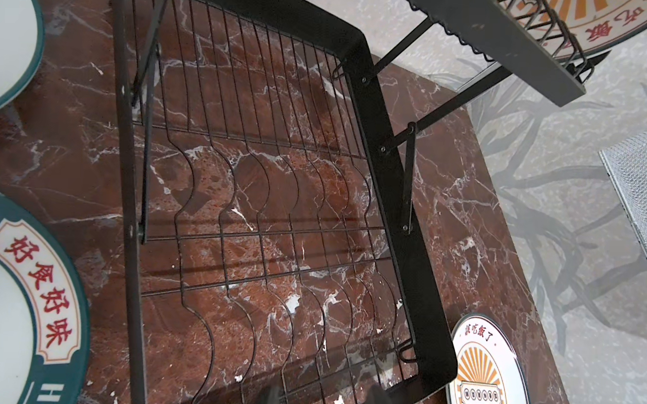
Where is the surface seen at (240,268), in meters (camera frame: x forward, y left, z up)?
(0.298, 0.076, -0.058)

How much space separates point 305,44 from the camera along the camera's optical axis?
47.2 centimetres

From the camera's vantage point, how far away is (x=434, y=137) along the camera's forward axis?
24.45 inches

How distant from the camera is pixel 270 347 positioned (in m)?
0.29

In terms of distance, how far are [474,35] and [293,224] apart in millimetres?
239

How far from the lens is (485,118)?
0.80 metres

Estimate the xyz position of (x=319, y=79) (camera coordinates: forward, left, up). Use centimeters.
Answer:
(46.7, 0.5, 15.9)

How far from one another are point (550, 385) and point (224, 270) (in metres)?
0.64

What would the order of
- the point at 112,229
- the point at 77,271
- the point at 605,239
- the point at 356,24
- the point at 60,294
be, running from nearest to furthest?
1. the point at 60,294
2. the point at 77,271
3. the point at 112,229
4. the point at 356,24
5. the point at 605,239

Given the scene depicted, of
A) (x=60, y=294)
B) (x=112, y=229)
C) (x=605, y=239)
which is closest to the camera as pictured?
(x=60, y=294)

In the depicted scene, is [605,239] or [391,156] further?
[605,239]

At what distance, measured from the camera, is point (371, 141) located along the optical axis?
428 millimetres

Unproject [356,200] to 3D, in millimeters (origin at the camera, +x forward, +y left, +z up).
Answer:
(426, -44, 1)

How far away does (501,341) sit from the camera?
48.9cm

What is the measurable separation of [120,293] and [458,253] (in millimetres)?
478

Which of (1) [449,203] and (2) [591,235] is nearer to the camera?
(1) [449,203]

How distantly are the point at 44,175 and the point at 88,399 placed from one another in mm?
147

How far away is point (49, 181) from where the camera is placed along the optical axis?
235 mm

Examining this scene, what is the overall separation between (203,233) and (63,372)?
0.13m

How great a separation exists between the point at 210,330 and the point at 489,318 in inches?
16.43

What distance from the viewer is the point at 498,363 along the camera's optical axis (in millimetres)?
481

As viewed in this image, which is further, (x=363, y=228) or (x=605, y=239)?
(x=605, y=239)

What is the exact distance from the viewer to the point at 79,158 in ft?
0.83
